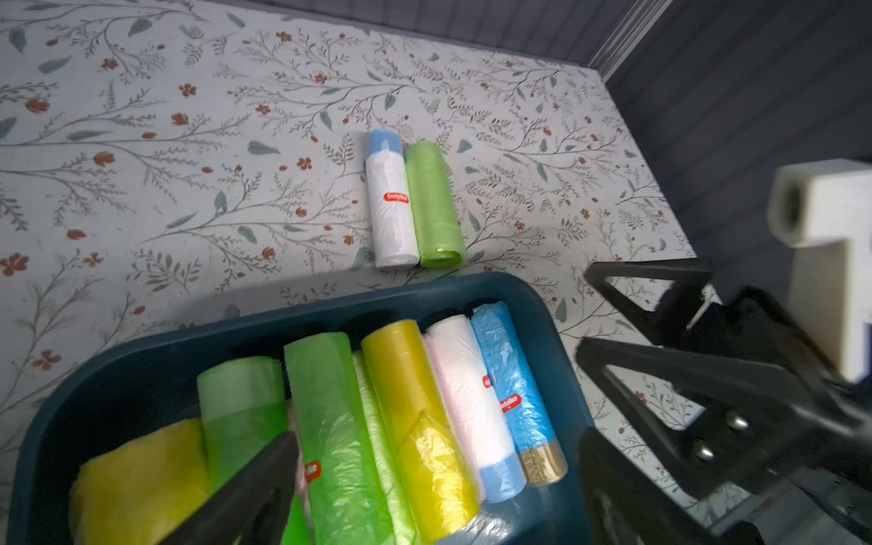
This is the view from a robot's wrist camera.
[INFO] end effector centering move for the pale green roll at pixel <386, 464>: 3.3 cm left and 11.3 cm down.
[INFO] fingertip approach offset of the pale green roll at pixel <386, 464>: 6.6 cm.
